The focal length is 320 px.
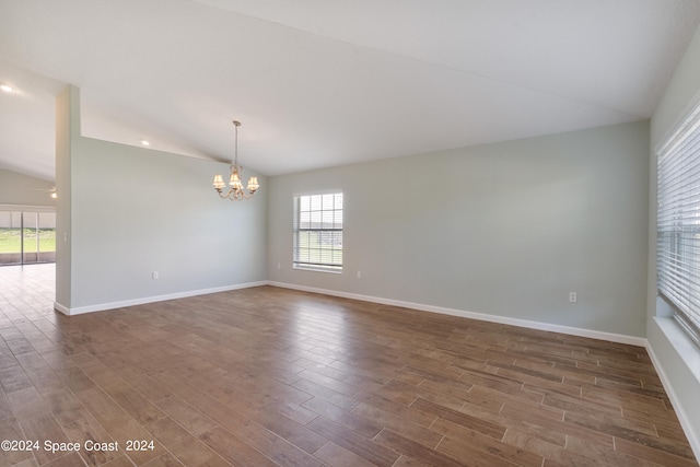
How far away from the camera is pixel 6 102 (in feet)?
16.4

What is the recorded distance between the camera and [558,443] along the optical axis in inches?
71.4

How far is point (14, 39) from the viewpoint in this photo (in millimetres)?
3338

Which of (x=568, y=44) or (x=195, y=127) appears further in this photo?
(x=195, y=127)

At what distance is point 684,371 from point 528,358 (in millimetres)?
1169

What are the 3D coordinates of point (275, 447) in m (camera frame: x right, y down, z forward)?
(-0.42, 1.20, 1.76)

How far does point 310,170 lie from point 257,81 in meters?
2.71

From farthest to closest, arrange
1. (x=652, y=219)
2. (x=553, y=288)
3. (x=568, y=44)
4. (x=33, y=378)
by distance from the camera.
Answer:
(x=553, y=288)
(x=652, y=219)
(x=33, y=378)
(x=568, y=44)

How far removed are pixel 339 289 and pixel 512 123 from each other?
3.85 metres

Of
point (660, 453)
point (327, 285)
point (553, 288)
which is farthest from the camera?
point (327, 285)

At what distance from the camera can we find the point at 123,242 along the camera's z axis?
499 cm

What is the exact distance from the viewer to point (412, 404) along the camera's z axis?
2211mm

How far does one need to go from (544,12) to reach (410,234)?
3390 millimetres

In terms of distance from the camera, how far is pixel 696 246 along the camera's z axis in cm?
203

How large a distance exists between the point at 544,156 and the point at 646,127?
3.08ft

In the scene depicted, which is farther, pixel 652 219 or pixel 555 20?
pixel 652 219

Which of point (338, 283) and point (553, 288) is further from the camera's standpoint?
point (338, 283)

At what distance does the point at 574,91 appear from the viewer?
2.82 metres

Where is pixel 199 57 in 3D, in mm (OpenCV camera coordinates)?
(-1622, -1900, 3408)

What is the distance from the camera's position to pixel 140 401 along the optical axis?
222cm

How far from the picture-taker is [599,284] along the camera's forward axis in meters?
3.54

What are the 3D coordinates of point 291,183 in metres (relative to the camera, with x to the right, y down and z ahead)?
(-1.24, -1.06, 6.67)

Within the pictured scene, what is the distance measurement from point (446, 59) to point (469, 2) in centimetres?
76
